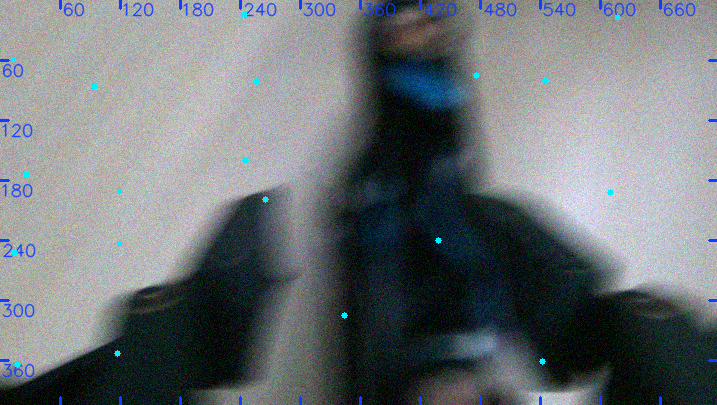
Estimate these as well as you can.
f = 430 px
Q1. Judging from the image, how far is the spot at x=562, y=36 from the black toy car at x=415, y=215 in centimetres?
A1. 16

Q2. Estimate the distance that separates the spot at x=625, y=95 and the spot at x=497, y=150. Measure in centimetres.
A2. 6

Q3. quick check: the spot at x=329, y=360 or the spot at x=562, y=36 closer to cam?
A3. spot at x=329, y=360

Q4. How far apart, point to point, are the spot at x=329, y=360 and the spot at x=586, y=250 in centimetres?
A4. 9

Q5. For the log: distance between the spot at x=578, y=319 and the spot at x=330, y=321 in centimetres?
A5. 9

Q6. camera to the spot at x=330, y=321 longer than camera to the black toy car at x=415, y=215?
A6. Yes

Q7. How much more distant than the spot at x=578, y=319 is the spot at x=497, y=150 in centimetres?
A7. 10

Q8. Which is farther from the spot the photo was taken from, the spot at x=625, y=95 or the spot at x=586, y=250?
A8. spot at x=625, y=95

